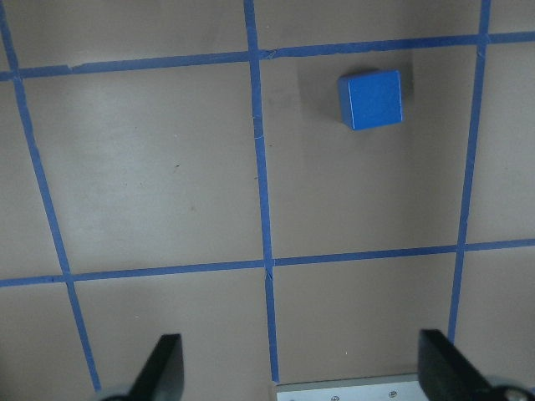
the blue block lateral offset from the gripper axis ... 8.1 cm right
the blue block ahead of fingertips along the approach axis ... 22.0 cm
